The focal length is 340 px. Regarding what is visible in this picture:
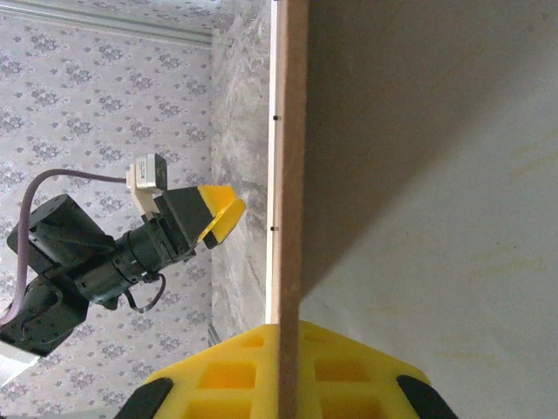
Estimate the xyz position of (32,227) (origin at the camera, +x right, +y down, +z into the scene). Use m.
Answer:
(-0.240, 0.017, 0.327)

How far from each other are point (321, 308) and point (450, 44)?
0.222 metres

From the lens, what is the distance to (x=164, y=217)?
1.104ft

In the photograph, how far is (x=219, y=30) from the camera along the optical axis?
72.1cm

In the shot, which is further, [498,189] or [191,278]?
[191,278]

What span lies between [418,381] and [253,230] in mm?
442

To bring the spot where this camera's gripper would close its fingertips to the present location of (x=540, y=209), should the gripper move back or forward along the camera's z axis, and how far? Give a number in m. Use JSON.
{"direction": "forward", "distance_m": 0.040}

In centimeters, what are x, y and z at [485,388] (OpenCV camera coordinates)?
(9.5, 8.2, 15.5)

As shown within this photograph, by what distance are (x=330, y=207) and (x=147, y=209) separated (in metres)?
0.206

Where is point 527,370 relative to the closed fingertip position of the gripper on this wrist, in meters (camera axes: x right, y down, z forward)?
(0.100, 0.030, 0.045)

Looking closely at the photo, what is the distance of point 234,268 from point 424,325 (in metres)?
0.452

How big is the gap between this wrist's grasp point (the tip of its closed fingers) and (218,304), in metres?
0.690

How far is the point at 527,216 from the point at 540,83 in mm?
52

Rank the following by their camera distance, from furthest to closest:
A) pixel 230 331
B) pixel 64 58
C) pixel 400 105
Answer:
pixel 64 58 > pixel 230 331 > pixel 400 105

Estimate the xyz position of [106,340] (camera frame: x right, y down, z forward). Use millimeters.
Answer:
(-405, 306, 789)

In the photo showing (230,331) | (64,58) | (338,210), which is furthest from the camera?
(64,58)

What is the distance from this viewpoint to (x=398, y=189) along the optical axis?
0.209 metres

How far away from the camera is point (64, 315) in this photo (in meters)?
0.351

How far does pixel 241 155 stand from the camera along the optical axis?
55.9 centimetres

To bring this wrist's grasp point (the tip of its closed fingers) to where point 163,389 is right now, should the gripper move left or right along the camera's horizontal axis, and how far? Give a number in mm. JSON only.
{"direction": "left", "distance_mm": 22}

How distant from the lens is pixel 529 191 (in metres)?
0.137

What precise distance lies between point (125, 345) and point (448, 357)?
816 millimetres

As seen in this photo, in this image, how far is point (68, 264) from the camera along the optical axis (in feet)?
1.124

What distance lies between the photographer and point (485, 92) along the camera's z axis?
0.154 m

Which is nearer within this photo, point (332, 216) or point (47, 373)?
point (332, 216)

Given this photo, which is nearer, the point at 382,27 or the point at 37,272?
the point at 382,27

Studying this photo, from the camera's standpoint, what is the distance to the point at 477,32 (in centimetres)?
15.8
